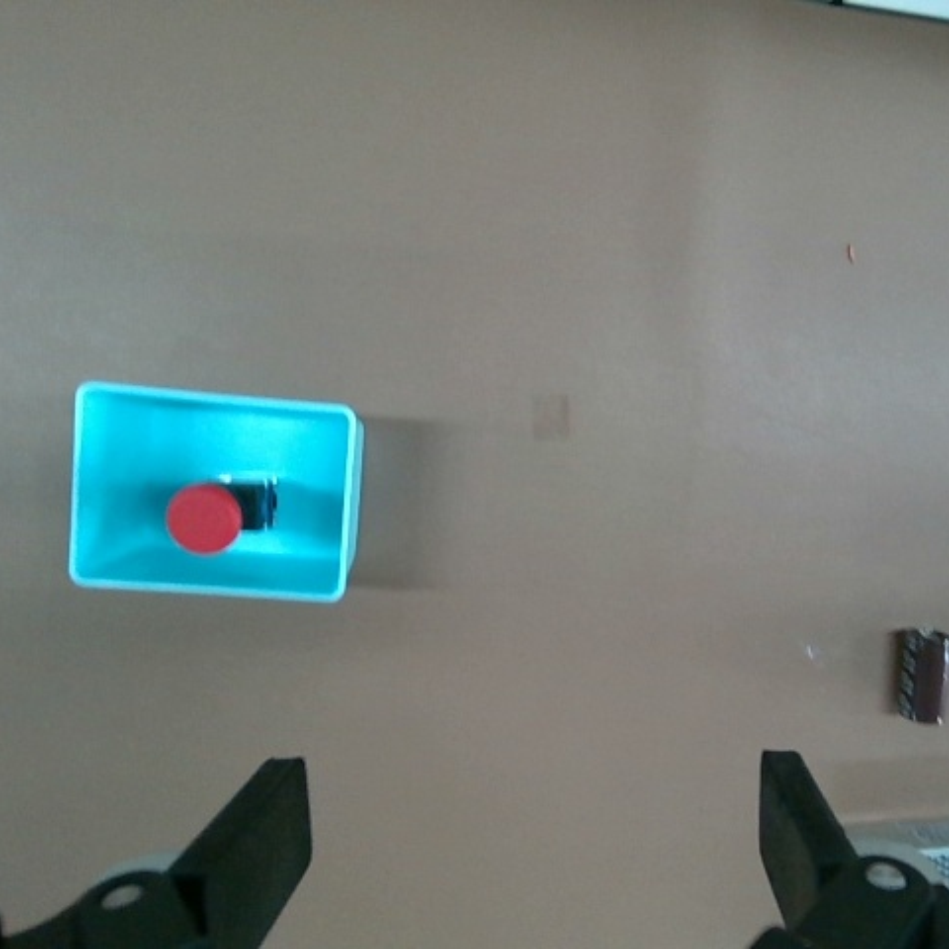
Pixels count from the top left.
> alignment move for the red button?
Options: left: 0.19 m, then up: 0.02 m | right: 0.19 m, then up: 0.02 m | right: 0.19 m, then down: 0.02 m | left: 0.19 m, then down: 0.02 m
left: 0.19 m, then up: 0.02 m
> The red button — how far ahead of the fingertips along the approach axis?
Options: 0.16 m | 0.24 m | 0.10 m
0.24 m
